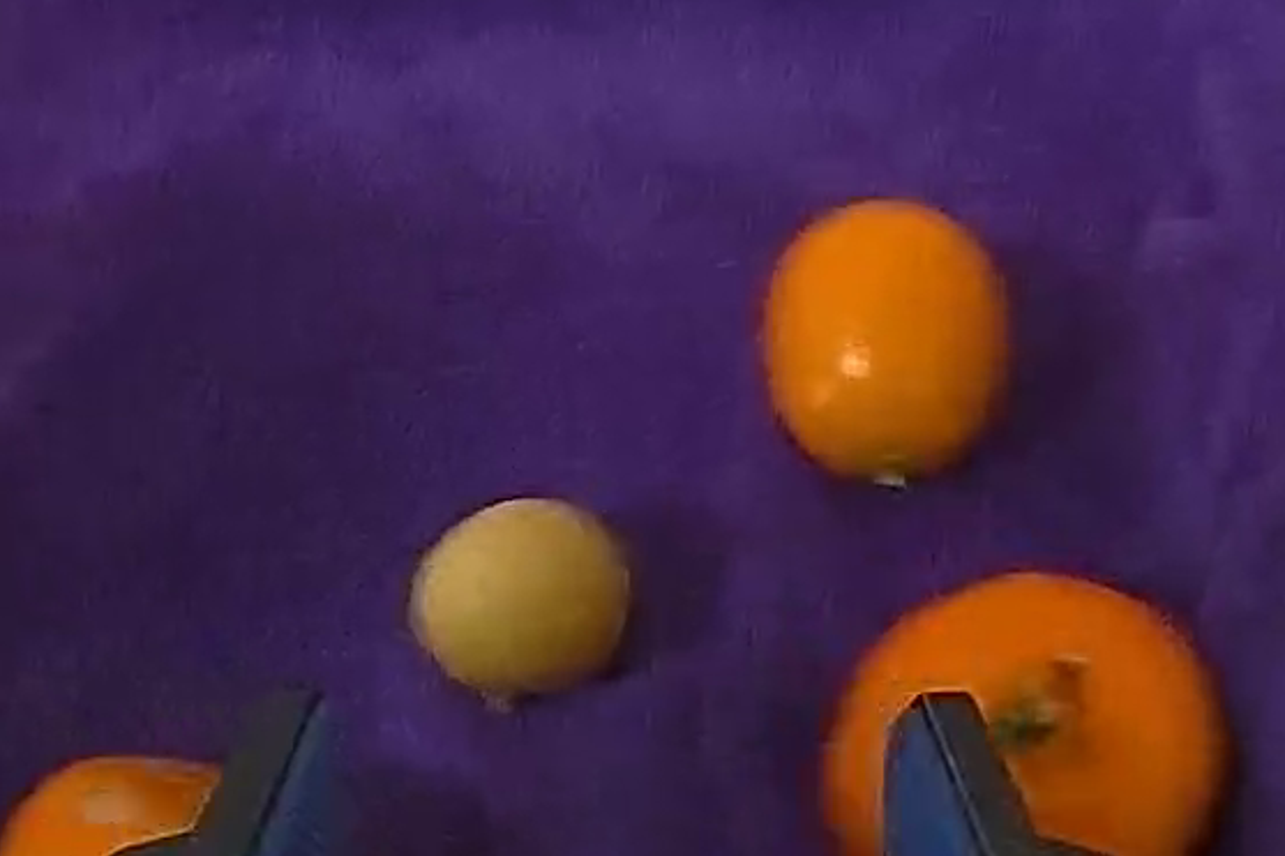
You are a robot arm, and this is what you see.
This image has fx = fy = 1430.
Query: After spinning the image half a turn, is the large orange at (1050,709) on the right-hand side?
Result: no
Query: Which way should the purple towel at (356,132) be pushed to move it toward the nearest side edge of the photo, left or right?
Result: left
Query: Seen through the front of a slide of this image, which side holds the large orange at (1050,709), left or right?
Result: right
